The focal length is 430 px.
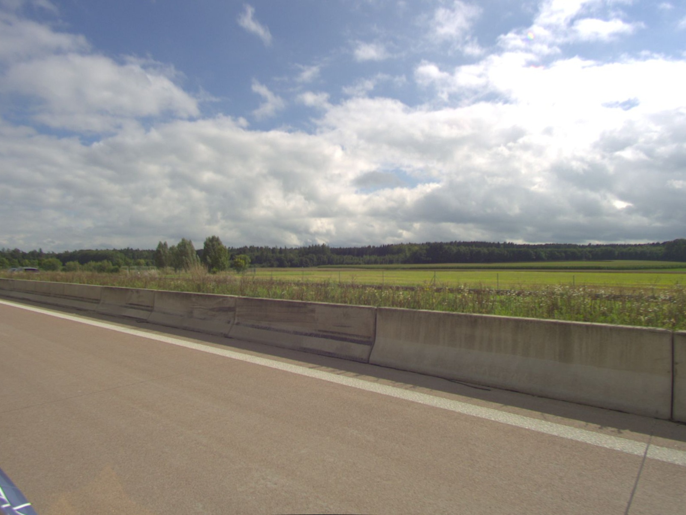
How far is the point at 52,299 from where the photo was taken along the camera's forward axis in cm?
1585

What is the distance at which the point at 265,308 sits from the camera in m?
7.99

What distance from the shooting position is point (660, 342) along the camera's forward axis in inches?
170

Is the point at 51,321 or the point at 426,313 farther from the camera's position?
the point at 51,321

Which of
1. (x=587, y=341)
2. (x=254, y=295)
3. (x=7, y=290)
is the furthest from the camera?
(x=7, y=290)

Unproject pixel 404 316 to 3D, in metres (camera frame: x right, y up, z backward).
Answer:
(0.86, -0.81, -6.08)

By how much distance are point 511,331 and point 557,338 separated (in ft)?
1.67

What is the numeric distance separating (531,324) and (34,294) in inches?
771

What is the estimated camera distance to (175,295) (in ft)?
33.5

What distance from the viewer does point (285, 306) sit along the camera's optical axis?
7.72m

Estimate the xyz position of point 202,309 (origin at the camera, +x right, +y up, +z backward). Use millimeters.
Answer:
(-3118, -1127, -9383)

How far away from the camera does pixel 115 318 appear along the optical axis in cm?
1164

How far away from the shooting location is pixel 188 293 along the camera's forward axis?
9934 mm

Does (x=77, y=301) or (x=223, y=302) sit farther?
(x=77, y=301)

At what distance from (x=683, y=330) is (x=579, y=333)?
88 cm

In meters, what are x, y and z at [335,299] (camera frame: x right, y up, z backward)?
(-0.15, -0.72, -7.58)

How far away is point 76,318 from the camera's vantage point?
11.7 metres

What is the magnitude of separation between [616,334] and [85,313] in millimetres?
13441

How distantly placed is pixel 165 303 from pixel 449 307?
7374mm

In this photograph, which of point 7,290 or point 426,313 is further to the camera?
point 7,290

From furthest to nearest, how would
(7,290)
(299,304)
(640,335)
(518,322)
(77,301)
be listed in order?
(7,290) → (77,301) → (299,304) → (518,322) → (640,335)

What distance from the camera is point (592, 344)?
4665mm

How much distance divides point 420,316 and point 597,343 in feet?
6.90
